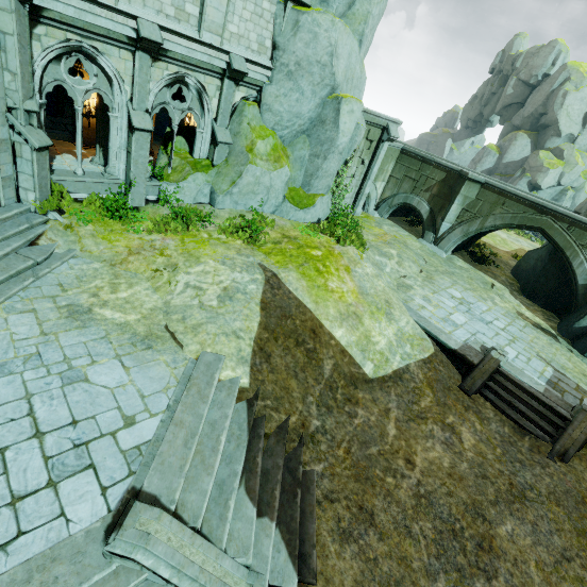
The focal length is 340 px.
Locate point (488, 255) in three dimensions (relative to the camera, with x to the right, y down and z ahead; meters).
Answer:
(13.82, -2.70, 24.16)

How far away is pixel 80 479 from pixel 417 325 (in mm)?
11453

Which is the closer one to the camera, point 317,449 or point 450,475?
point 317,449

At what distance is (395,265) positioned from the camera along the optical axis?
17.1m

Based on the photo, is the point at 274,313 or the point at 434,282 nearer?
the point at 274,313

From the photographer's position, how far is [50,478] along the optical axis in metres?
5.36

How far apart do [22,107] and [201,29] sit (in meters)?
5.92

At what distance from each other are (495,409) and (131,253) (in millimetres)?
13124

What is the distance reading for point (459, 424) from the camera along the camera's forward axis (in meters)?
10.5

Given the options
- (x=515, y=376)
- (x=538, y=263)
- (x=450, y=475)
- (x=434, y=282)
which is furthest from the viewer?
(x=538, y=263)

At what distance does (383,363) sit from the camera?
11.4 meters

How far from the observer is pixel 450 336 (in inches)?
517

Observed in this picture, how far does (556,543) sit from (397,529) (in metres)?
4.24

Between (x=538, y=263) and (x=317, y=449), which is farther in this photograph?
(x=538, y=263)

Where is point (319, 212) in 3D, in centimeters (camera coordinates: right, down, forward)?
(124, -391, 1622)

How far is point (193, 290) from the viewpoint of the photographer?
1000cm

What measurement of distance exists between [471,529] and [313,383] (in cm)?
485

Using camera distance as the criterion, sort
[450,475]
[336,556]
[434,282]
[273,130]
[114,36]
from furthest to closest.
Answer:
[434,282]
[273,130]
[114,36]
[450,475]
[336,556]

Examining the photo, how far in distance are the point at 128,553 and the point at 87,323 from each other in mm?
5192

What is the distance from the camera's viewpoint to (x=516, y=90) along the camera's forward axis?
47.2 meters

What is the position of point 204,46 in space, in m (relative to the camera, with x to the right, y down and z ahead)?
(-2.99, -8.31, 11.21)

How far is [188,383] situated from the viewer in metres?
7.57

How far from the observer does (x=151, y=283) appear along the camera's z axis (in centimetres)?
1016
